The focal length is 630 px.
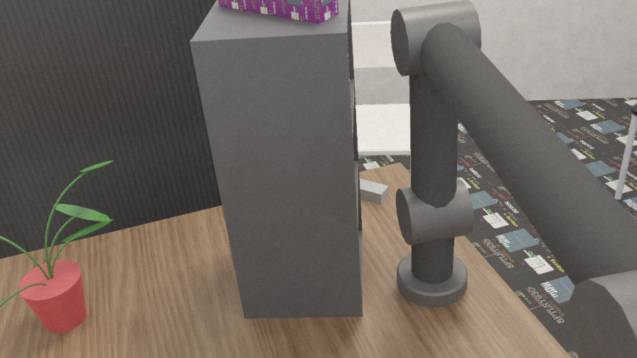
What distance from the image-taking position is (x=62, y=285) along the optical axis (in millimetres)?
1110

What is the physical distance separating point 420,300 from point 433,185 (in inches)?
9.14

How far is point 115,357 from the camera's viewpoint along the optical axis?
42.80 inches

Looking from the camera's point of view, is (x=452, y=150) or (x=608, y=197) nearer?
(x=608, y=197)

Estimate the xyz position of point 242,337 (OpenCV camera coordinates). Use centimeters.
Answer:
(-13.5, 28.0, 110.3)

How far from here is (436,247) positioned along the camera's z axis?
1084mm

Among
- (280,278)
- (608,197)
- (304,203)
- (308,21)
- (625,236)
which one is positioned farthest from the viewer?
(280,278)

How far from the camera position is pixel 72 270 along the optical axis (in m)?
1.145

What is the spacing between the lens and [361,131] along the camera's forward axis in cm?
266.8

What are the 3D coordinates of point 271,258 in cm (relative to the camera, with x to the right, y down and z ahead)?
(-7.9, 13.6, 106.1)

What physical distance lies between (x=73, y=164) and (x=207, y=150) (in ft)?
1.165

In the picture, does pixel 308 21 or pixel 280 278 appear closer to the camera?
pixel 308 21

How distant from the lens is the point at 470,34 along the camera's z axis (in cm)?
89.3

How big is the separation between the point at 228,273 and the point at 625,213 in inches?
33.28

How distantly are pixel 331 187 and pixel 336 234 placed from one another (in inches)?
3.65

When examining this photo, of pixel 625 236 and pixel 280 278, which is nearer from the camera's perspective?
pixel 625 236

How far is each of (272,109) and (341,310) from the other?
0.412 m

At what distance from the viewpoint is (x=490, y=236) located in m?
2.730

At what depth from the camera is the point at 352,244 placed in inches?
40.75

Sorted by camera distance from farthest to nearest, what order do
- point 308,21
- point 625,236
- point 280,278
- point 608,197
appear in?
point 280,278 > point 308,21 > point 608,197 > point 625,236

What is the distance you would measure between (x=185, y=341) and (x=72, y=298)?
0.218 m

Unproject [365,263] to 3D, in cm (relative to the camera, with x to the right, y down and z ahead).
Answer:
(9.3, 16.9, 124.4)

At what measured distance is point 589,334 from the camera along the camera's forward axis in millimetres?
503
